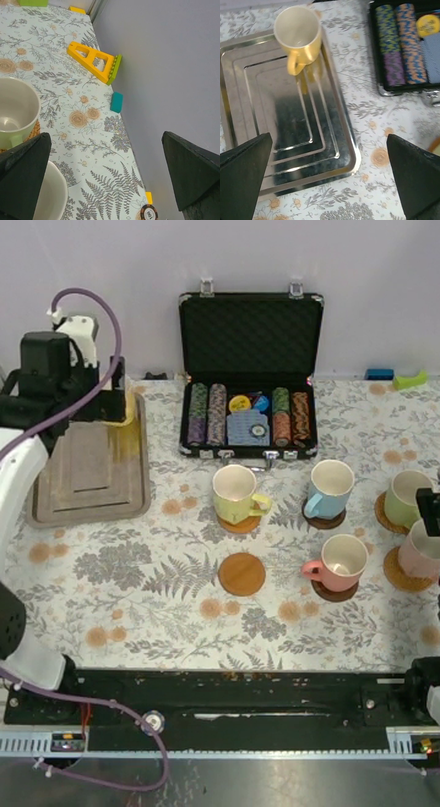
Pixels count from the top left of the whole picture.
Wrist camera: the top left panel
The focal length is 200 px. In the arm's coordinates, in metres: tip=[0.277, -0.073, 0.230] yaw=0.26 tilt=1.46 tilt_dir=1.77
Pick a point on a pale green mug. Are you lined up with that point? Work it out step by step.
Pale green mug: at (4, 110)
Spot straight below the gripper: (45, 191)
Gap right in the picture ≈ -0.090 m
Gap up in the picture ≈ 0.106 m
Picture right, in the arm's axes = (cos(yaw), sin(yaw)) = (cos(0.26), sin(0.26)) = (0.966, 0.257)
Picture up, in the arm's axes = (-sin(yaw), cos(yaw)) = (-0.257, 0.966)
Move = gap right × picture right + gap up × picture up = -0.090 × (0.966, 0.257) + 0.106 × (-0.257, 0.966) = (-0.114, 0.079) m
Target = tip + move = (0.277, -0.073) + (-0.114, 0.079) = (0.163, 0.006) m
Length of the move = √((-0.114)² + 0.079²) = 0.139 m
Lined up (within 0.02 m)? 0.139 ≥ 0.02, so no
